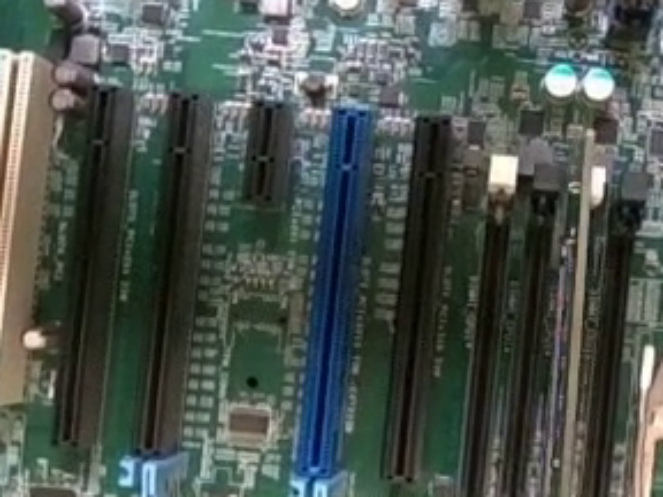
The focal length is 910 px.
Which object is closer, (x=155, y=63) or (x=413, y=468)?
(x=413, y=468)

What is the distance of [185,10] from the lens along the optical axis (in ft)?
0.798

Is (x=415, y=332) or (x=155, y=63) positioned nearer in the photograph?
(x=415, y=332)

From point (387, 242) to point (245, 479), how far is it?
0.228 ft

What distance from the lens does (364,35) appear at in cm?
23.6

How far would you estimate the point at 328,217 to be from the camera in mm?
225

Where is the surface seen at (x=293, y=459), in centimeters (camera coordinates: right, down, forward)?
(-0.9, 5.3, 22.9)

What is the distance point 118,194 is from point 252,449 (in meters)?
0.072

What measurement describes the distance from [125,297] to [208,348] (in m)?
0.024

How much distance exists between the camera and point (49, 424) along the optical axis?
0.240 m

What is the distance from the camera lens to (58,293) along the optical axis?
24.1 centimetres

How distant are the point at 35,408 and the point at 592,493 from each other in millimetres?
141

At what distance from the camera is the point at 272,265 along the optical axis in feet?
0.768

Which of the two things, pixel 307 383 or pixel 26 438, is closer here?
pixel 307 383

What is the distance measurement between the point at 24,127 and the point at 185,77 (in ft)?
0.132

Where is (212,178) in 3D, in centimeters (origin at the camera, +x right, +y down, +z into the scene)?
(-2.9, -1.7, 23.8)

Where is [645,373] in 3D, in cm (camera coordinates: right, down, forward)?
(7.8, 3.1, 21.5)

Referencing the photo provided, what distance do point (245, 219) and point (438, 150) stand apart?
52 mm

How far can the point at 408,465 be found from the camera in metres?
0.216

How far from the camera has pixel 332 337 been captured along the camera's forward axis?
0.221 metres

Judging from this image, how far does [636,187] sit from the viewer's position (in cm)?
20.3
